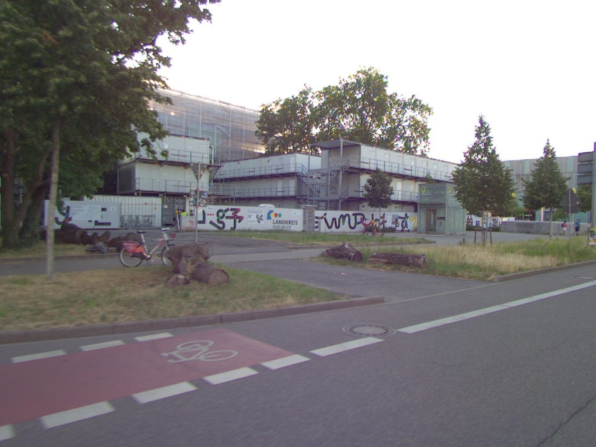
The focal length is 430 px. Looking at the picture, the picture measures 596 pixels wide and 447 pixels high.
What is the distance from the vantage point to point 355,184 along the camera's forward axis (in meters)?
44.9

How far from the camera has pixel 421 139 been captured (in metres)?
63.6

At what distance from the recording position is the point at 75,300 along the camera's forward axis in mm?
7248

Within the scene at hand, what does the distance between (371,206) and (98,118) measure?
124 feet

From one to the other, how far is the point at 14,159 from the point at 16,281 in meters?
7.87

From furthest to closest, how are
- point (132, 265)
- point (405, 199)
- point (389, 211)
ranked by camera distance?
point (405, 199), point (389, 211), point (132, 265)

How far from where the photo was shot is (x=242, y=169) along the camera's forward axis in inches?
2494

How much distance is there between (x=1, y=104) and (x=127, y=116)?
7.54 ft

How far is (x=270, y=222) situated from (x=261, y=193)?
77.2ft

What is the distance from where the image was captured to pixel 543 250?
53.0ft

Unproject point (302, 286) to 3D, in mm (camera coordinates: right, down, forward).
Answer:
(100, 1324, 9430)

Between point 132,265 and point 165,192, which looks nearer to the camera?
point 132,265

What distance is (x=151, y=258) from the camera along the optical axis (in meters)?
12.3

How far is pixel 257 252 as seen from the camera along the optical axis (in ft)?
54.5

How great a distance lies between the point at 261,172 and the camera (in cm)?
5990

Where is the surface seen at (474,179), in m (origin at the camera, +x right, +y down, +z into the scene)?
(8.30, -1.99, 20.21)

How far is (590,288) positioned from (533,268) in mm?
3220

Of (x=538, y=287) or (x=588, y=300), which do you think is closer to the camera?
(x=588, y=300)

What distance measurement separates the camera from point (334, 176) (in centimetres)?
4726

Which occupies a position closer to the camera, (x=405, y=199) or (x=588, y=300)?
(x=588, y=300)

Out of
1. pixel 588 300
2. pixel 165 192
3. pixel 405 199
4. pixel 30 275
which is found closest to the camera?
pixel 588 300

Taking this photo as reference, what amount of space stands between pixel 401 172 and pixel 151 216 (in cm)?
2618

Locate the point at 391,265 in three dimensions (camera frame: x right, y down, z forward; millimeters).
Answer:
(2911, 1266, 13450)
